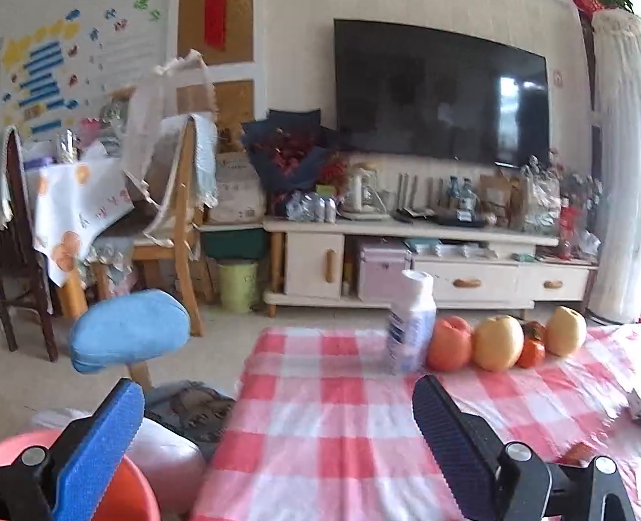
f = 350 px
- closest to lens, the spot at pixel (213, 227) or the spot at pixel (75, 263): spot at pixel (75, 263)
- the spot at pixel (109, 218) depth (from camera) (metres): 1.14
- farthest of the spot at pixel (249, 351) and the spot at pixel (410, 466): spot at pixel (249, 351)
- 3D distance between the spot at pixel (75, 263) and the spot at pixel (410, 466) (metres): 1.25
